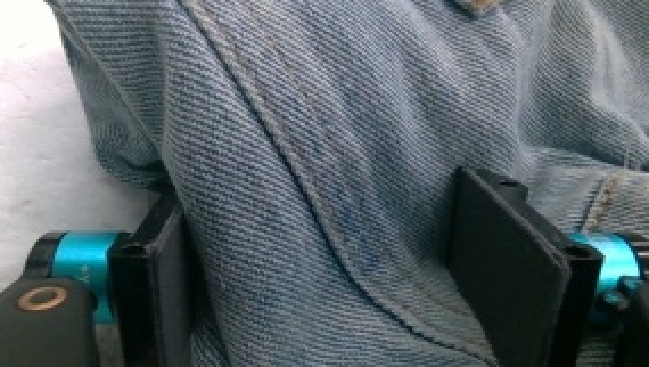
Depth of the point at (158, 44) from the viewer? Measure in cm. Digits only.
7.0
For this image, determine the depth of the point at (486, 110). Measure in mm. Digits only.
95
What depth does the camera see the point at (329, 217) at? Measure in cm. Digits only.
8.1
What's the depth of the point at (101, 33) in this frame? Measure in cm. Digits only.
7.1
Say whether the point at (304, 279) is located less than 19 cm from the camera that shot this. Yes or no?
yes
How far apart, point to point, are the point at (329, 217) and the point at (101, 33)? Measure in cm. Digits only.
4.5
